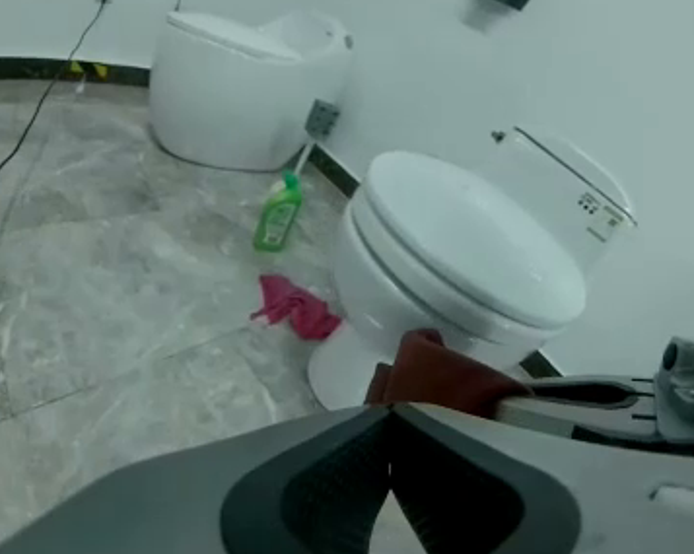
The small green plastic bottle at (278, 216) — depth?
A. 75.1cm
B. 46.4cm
A
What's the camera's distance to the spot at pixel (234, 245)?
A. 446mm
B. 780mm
B
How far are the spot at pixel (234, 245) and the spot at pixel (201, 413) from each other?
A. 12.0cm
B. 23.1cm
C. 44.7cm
C
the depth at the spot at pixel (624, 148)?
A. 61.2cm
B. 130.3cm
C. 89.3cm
A
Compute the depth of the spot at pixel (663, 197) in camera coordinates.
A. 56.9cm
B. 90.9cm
A
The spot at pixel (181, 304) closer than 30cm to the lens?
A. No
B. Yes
A
